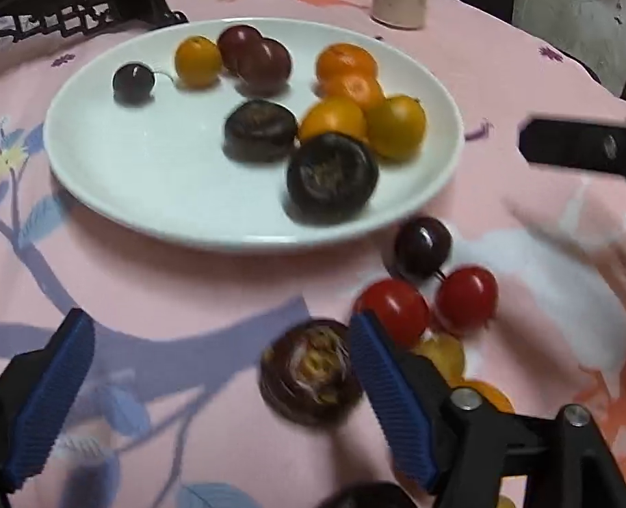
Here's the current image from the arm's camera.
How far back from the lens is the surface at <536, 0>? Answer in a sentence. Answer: Along the camera's viewing axis, the surface at <536, 0> is 1232 millimetres out.
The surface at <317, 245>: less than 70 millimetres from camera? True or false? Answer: false
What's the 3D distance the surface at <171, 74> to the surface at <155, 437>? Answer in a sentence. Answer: Between the surface at <171, 74> and the surface at <155, 437>, the distance is 261 millimetres.
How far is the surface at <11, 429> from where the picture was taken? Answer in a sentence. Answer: The picture puts the surface at <11, 429> at a depth of 61 millimetres.
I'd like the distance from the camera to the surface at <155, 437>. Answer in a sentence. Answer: The surface at <155, 437> appears at a camera distance of 138 millimetres.
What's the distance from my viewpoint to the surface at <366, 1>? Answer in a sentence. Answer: From the look of it, the surface at <366, 1> is 477 millimetres from the camera.
